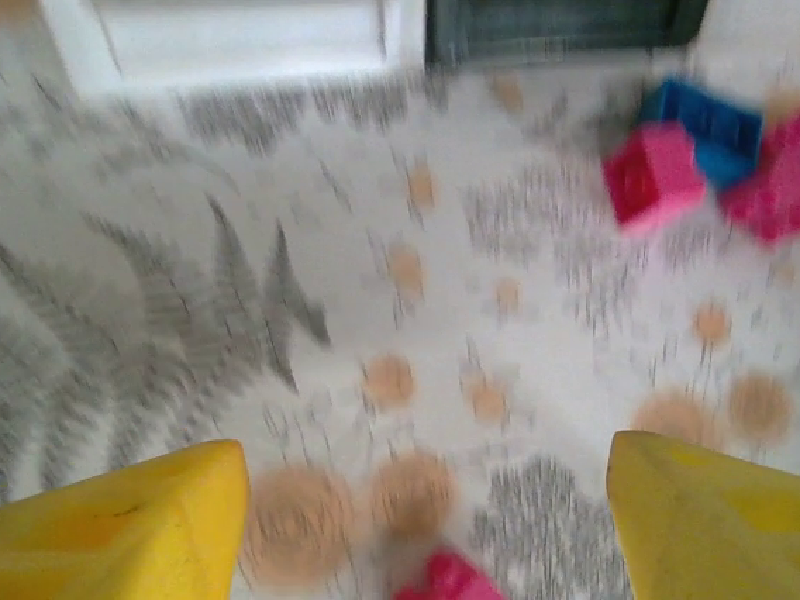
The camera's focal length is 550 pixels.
(1) If this photo were rotated a quarter turn clockwise, which part would the black bin at 576,9 end up in, top or bottom?
Solution: bottom
(2) With columns numbered from the left edge, is the column shift that would bring the black bin at 576,9 to the centre positive or negative?
Solution: negative
